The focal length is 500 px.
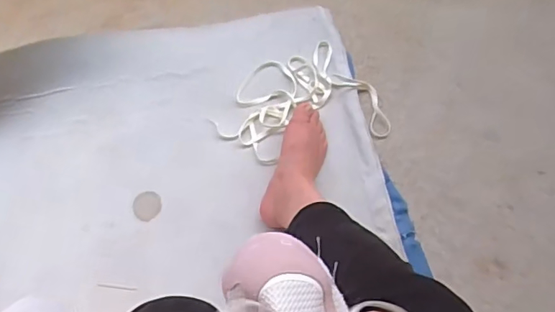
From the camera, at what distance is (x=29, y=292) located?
2.577ft

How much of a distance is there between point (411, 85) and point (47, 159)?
24.57 inches

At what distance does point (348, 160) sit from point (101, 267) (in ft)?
1.43

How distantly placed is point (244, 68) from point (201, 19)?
0.21m

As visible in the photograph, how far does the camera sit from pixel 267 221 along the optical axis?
75.0cm

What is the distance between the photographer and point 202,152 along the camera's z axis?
2.746ft

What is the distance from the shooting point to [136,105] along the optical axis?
84.5cm

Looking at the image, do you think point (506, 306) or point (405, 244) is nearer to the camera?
point (506, 306)

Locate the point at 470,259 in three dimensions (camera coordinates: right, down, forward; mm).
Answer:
(291, 156, 750)

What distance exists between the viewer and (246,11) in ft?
3.29

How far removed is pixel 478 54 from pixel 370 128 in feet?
0.74

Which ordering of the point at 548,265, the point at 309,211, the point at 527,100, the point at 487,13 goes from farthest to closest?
the point at 487,13 → the point at 527,100 → the point at 548,265 → the point at 309,211

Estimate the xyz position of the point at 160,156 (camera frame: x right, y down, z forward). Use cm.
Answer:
(-19.7, 0.1, 83.9)

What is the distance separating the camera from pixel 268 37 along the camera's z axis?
89.3 centimetres

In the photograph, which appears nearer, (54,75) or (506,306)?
(506,306)

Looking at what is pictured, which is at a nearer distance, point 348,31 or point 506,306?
point 506,306

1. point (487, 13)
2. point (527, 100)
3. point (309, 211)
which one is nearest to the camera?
point (309, 211)

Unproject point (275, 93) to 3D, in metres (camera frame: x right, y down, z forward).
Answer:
(-0.003, -0.108, 0.857)

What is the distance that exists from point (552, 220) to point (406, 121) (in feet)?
0.87

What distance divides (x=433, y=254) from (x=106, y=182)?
536 millimetres

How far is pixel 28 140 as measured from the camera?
828 mm

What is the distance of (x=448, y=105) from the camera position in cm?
83.0

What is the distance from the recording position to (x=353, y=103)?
2.767 ft
